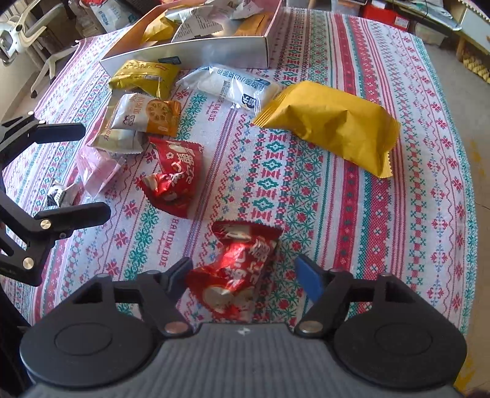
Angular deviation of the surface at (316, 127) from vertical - 14 degrees
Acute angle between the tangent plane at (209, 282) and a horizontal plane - 8 degrees
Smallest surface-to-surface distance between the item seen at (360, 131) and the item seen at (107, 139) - 11 cm
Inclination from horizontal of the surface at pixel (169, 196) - 65 degrees
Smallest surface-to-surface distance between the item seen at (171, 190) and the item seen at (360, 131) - 5 cm
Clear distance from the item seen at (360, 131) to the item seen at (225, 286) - 8 cm
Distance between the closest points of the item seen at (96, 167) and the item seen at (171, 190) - 3 cm
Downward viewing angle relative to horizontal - 68 degrees
